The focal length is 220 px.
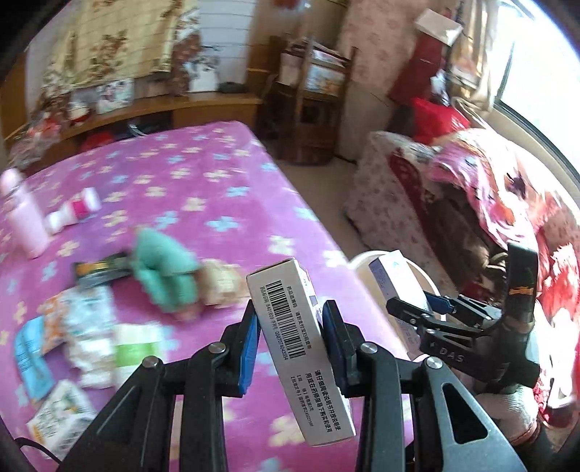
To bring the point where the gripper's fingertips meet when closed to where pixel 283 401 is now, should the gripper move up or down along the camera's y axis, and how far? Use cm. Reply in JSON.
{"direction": "down", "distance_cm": 11.7}

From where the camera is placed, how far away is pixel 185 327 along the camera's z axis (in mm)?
216

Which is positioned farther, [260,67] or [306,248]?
[260,67]

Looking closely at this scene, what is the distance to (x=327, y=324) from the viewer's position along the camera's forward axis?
10.2 centimetres

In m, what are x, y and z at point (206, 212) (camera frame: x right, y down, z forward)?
(-0.134, -0.059, 0.339)

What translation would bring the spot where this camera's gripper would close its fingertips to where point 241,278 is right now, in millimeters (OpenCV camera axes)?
(-54, -2, 114)

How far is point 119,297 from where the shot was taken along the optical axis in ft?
0.703

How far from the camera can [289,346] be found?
3.95 inches

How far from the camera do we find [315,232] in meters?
0.359

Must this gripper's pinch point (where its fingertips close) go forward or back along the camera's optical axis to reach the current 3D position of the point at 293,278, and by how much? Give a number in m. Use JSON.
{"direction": "back", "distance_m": 0.023}

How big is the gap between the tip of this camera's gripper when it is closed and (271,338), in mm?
31

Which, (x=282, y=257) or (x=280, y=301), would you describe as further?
(x=282, y=257)

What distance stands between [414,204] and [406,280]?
1.970 feet

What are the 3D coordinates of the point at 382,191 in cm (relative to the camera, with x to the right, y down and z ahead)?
(37.6, -23.4, 82.3)

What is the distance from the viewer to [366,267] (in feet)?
1.601

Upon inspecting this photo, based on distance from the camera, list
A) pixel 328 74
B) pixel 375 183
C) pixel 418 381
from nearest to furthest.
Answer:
1. pixel 418 381
2. pixel 375 183
3. pixel 328 74

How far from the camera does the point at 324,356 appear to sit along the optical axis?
0.097 meters

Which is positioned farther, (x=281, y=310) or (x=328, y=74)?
(x=328, y=74)

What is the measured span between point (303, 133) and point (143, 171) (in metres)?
1.095

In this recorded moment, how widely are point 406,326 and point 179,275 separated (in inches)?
9.04

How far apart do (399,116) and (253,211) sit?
1.476 m

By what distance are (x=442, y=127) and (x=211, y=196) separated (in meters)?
0.977

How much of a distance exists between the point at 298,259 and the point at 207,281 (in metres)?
0.139

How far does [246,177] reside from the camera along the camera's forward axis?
0.427 meters

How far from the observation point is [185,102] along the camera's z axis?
976 millimetres

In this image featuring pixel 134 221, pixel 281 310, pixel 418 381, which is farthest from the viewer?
pixel 134 221

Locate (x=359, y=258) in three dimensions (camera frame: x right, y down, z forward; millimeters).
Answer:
(149, 19, 458)
